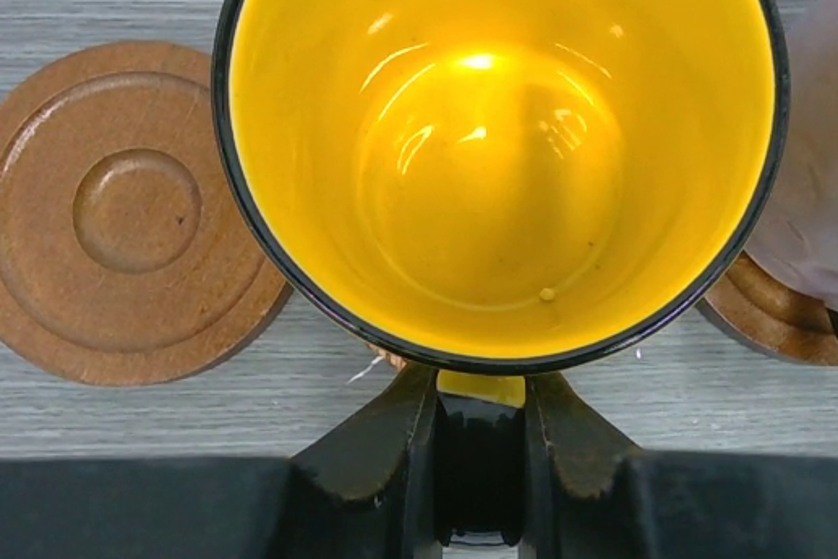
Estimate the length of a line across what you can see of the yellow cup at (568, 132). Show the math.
Real size ≈ 8.2 cm
Edge pixels: (234, 132), (770, 132)
Size in pixels = 770 − 234 = 536 px
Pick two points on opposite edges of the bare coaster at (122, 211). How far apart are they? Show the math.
Real size ≈ 10.8 cm
Edge pixels: (49, 65), (160, 382)
Size in pixels = √((160 − 49)² + (382 − 65)²) = 336 px
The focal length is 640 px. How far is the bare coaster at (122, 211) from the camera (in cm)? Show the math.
Depth = focal length × real size / size in pixels = 640 × 10.8 / 336 = 20.6 cm
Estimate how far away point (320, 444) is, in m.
0.088
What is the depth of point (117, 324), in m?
0.194
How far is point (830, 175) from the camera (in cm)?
13.3
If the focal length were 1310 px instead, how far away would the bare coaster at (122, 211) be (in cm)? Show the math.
Depth = focal length × real size / size in pixels = 1310 × 10.8 / 336 = 42.1 cm
